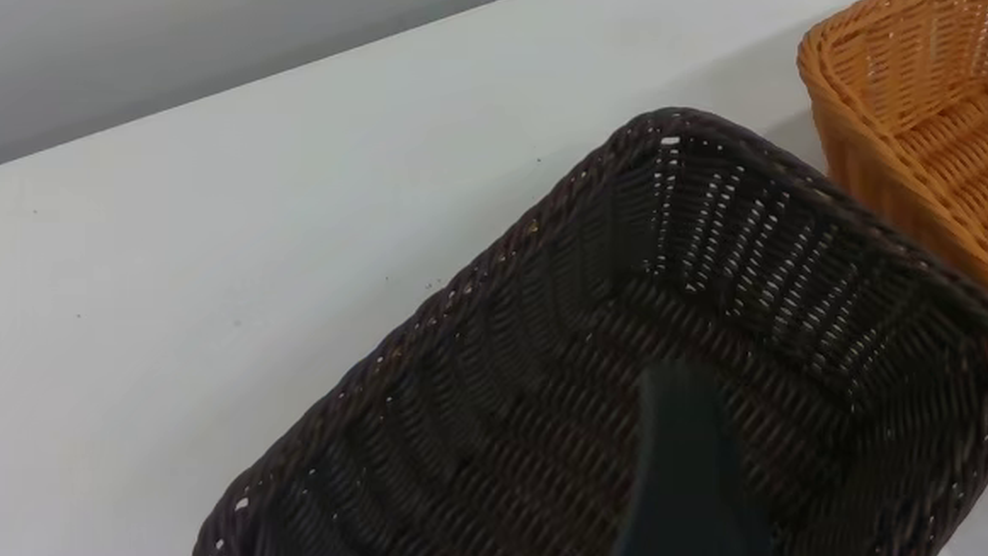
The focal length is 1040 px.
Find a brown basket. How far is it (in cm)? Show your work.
Pixel: (463, 468)
Edges: (613, 136), (613, 544)
Size in the image = 544 - 136 = 408 px
Real size ≈ 18.4 cm
Distance = focal length · real size / size in the image = 1040 · 18.4 / 408 = 46.9 cm
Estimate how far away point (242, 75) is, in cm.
76.4
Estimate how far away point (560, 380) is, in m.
0.511
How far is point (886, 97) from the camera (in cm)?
61.0
